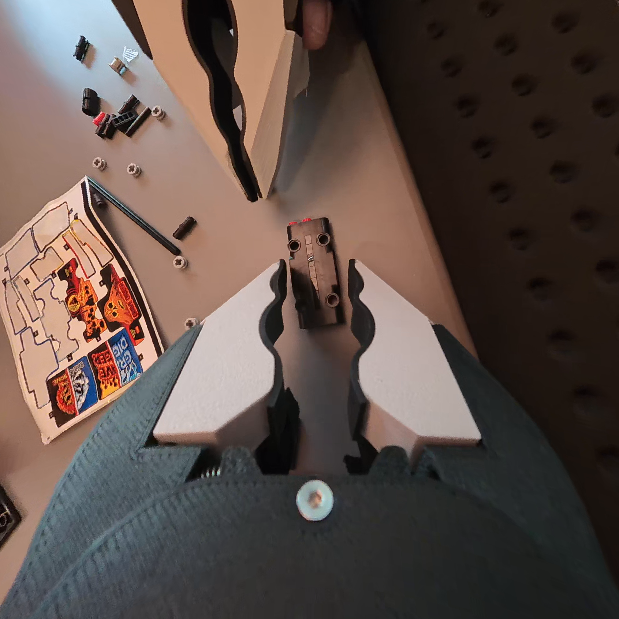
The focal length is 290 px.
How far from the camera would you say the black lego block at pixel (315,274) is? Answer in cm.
15.2 cm from the camera.
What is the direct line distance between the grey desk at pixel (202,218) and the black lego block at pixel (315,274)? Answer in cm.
Roughly 8.3 cm in a straight line.
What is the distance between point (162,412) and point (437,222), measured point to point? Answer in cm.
Around 13.4 cm, point to point.
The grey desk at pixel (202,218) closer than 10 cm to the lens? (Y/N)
N
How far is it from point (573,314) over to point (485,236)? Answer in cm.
They're about 4.4 cm apart.
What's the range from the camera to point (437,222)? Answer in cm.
13.8 cm from the camera.
